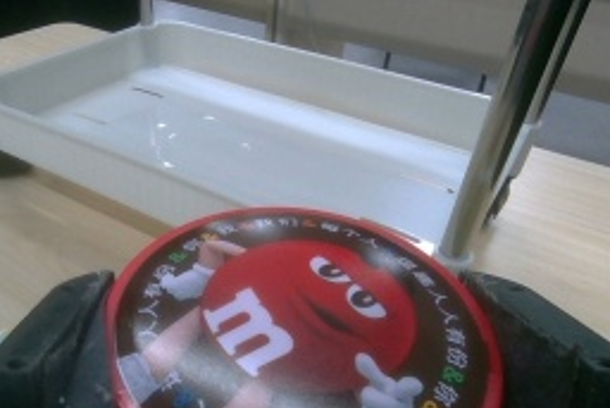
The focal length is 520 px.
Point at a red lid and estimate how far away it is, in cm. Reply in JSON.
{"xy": [306, 373], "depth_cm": 7.5}
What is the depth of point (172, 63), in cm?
46.4
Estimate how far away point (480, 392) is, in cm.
7.5
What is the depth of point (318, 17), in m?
1.792
